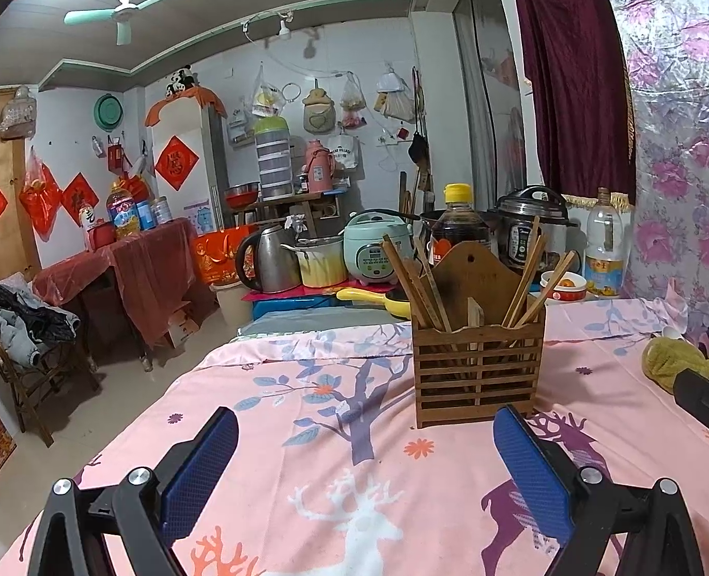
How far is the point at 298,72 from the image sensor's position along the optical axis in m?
2.065

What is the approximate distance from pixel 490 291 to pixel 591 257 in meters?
0.514

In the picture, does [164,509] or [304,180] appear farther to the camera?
[304,180]

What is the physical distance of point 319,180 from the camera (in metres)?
2.030

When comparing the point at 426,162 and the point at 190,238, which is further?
the point at 426,162

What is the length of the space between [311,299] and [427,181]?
1647 mm

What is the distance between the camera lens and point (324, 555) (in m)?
0.177

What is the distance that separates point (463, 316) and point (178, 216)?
8.053 ft

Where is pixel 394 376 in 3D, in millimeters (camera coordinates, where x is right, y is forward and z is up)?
(57, 441, -126)

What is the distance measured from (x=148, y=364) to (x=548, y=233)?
2004mm

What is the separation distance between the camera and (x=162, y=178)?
208.5 cm

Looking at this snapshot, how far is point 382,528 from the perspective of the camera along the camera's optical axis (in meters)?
0.200

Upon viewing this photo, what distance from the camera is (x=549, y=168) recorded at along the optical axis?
36.06 inches

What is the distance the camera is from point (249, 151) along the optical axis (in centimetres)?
229.7

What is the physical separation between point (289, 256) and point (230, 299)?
1072 millimetres

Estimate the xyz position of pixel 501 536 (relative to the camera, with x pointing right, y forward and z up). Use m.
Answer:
(0.113, 0.169, -0.189)

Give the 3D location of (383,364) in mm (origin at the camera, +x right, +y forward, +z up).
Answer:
(44, 481, -118)

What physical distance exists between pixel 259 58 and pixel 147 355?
2.362m

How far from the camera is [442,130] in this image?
2000 millimetres

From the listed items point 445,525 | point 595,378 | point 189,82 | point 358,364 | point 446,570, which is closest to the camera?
point 446,570

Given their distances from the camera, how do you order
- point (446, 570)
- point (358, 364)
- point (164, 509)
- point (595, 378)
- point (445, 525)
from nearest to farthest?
point (164, 509) → point (446, 570) → point (445, 525) → point (595, 378) → point (358, 364)

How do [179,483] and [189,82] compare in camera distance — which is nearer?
[179,483]

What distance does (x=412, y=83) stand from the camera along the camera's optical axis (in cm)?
201.6
